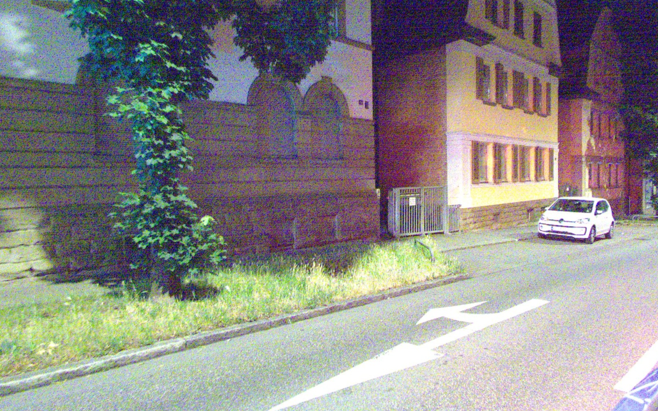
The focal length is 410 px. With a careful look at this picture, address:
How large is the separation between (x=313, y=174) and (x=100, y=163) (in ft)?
15.7

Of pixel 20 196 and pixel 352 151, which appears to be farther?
pixel 352 151

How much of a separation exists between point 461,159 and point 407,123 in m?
2.75

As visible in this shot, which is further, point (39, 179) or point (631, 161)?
point (631, 161)

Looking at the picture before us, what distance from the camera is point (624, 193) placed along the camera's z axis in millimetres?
29417

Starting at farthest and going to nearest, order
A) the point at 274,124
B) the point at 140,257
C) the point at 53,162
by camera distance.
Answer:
1. the point at 274,124
2. the point at 53,162
3. the point at 140,257

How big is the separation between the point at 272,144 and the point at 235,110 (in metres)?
1.22

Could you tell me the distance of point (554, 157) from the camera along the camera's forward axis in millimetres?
20456

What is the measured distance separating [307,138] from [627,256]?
846 cm

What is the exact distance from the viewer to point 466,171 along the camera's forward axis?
589 inches

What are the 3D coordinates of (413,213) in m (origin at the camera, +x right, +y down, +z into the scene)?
(2.66, 0.24, 12.98)

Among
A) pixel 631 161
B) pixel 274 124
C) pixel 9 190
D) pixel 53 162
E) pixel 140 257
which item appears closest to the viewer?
pixel 140 257

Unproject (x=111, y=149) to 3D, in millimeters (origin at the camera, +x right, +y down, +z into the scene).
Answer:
(-3852, -945, 7021)

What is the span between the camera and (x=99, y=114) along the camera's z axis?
685 centimetres

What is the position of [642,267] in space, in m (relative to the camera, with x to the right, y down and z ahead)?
(6.55, 1.24, 8.87)

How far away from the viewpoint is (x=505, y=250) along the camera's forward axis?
1124cm

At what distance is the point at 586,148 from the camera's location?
78.0 feet

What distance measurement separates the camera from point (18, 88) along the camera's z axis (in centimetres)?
592

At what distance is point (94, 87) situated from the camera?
6.68m

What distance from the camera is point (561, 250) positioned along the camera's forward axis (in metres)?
11.5

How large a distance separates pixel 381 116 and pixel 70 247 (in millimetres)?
13386

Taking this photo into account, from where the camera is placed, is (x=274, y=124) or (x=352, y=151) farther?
(x=352, y=151)

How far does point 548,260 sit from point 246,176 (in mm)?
7175
